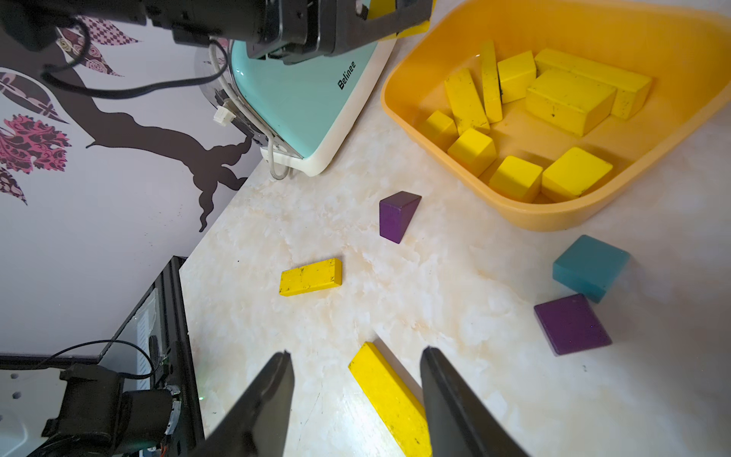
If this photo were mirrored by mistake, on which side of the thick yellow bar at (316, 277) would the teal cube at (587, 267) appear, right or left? Left.
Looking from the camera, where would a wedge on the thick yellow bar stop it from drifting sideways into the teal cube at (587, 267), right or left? Right.
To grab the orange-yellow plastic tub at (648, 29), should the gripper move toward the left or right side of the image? Right.
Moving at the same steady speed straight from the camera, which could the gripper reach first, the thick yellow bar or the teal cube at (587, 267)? The teal cube.
